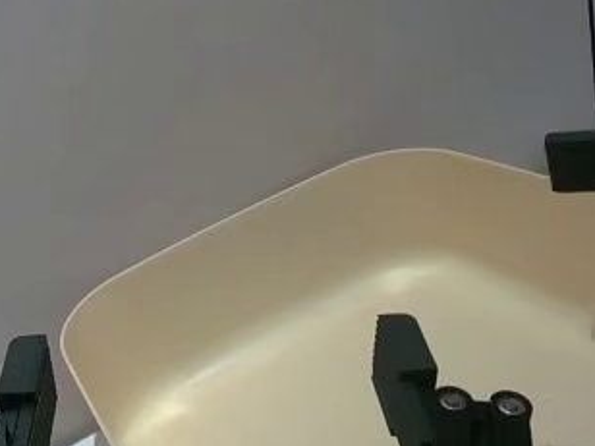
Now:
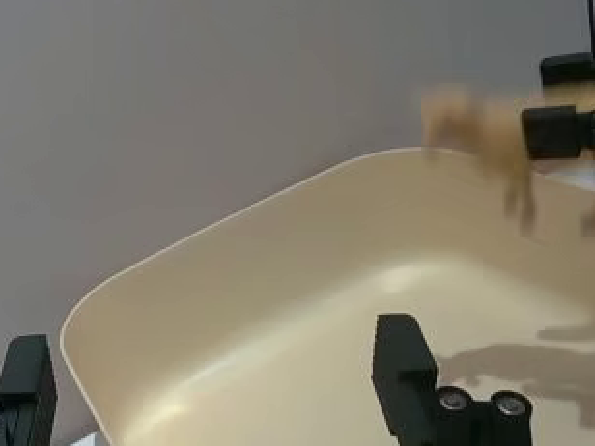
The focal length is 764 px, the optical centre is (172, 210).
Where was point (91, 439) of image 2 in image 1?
[92, 439]
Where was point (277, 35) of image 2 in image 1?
[278, 37]
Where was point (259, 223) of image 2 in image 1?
[260, 224]
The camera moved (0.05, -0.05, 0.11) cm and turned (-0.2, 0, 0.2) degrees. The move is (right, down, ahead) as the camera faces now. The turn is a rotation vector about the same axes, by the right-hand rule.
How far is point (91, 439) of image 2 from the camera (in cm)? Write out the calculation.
In image 1: (92, 439)
Lens distortion: small
With the camera's turn undone = (92, 439) rotated by (0.2, 0, -0.2) degrees = (93, 436)
Shift in y = 436 − 439 = -3 px, too small to triangulate
Depth by eye ≈ 41.9 cm
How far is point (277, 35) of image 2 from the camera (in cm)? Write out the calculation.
In image 1: (278, 37)
Lens distortion: small
With the camera's turn undone = (278, 37) rotated by (0.2, 0, -0.2) degrees = (277, 34)
Shift in y = 34 − 35 = -1 px, too small to triangulate
Depth by eye ≈ 39.4 cm
